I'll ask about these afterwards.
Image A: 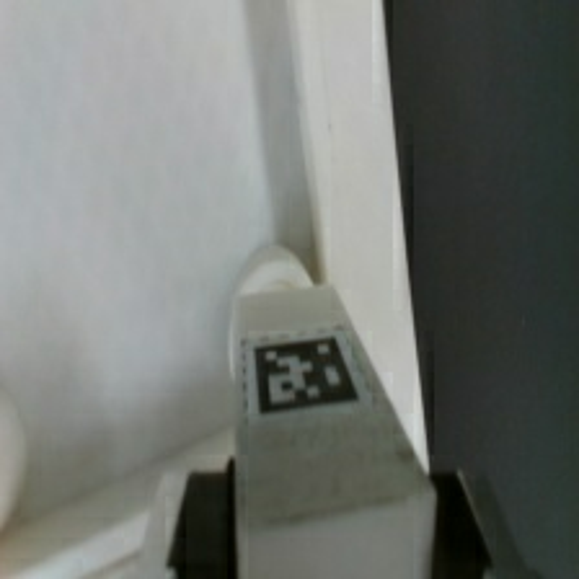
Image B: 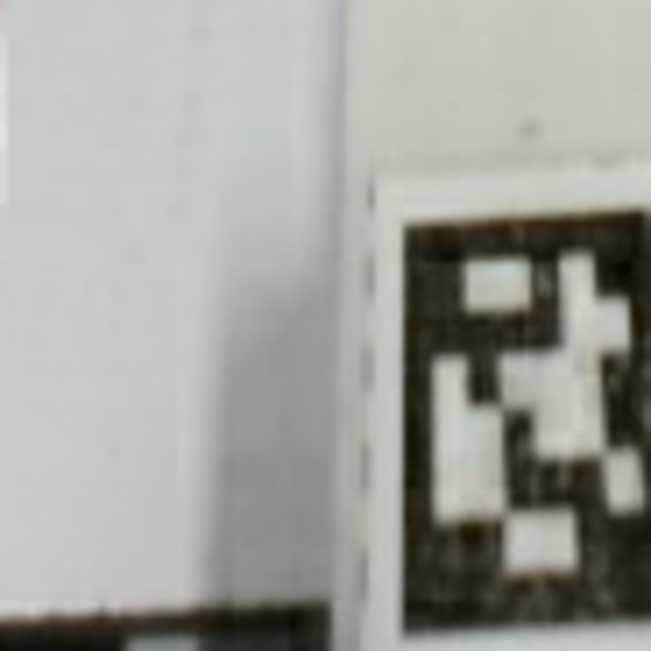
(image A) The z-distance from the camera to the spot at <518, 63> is 6.5 inches.
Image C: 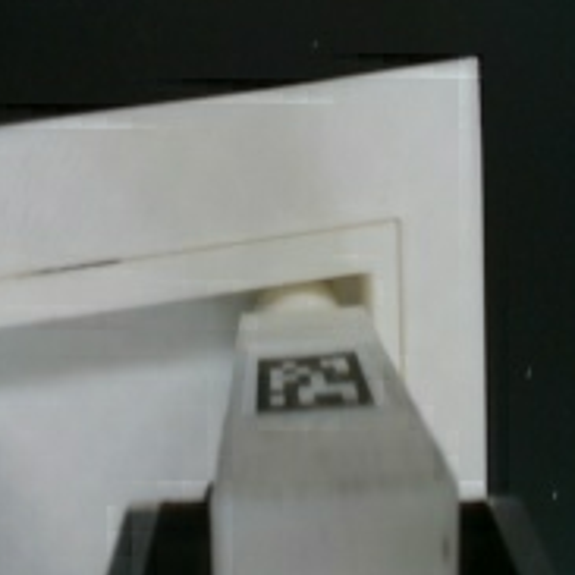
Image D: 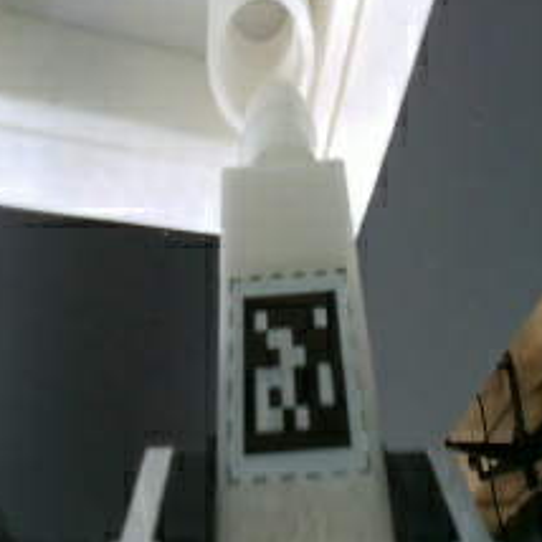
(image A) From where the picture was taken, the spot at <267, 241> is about 6.3 inches away.
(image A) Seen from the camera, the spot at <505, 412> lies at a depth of 7.0 inches.
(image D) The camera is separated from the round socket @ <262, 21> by 5.7 inches.
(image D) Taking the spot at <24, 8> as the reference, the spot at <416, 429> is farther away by 6.8 inches.
